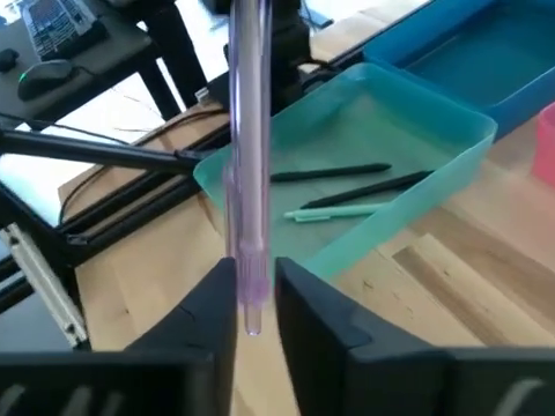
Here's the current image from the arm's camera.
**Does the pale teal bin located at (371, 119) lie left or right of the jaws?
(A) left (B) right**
B

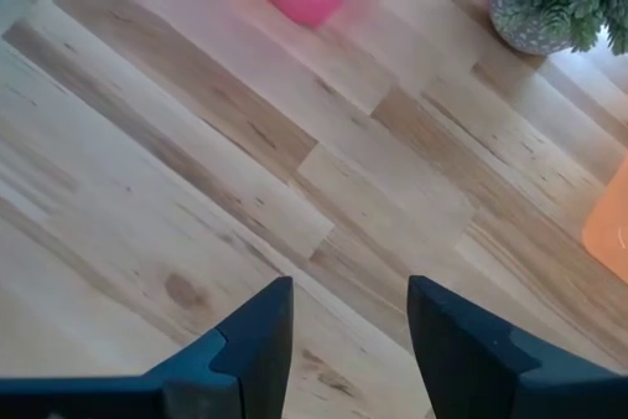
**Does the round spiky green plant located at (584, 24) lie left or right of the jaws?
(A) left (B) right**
B

